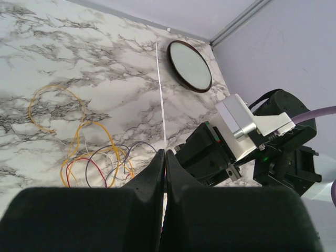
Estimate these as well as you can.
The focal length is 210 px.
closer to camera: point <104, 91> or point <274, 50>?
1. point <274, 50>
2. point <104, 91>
2

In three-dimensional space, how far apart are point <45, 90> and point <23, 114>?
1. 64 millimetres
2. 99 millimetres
1

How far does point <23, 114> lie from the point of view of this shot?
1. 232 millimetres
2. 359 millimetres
2

